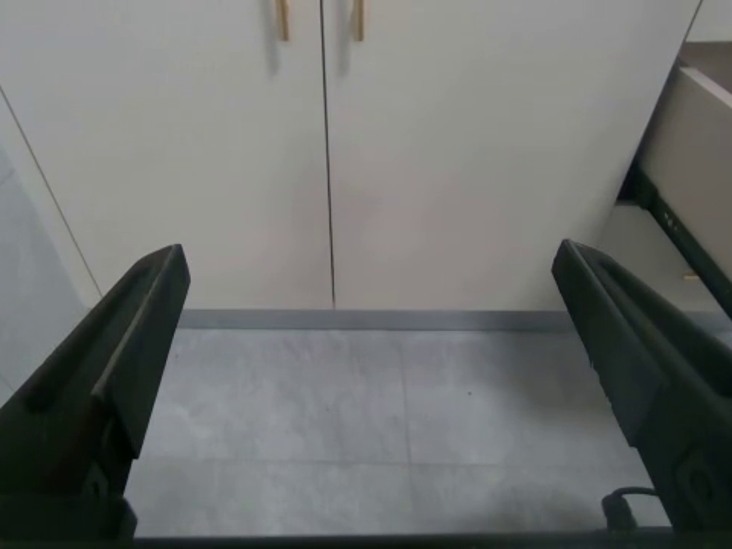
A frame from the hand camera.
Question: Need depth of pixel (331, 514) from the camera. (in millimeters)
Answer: It's 760 millimeters away.

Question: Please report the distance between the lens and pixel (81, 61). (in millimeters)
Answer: Depth: 570 millimeters.

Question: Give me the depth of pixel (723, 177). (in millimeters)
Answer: Somewhere near 565 millimeters.

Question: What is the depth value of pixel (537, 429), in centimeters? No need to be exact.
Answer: Its depth is about 87 centimeters.

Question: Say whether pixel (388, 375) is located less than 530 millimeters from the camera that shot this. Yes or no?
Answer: no

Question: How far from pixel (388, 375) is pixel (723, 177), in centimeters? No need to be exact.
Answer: I'd say 59 centimeters.

